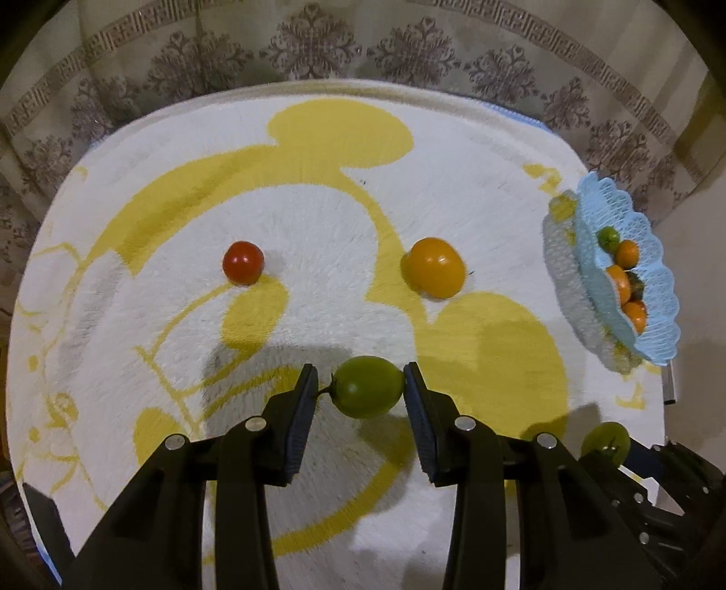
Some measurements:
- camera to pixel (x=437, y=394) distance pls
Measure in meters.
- Around 0.09 m.
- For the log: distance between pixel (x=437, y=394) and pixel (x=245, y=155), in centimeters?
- Around 25 cm.
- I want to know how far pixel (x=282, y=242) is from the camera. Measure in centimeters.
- Around 20 cm.
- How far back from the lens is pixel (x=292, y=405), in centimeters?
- Around 9 cm.
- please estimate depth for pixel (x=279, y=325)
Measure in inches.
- Around 7 in.
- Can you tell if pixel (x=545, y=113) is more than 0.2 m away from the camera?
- Yes.
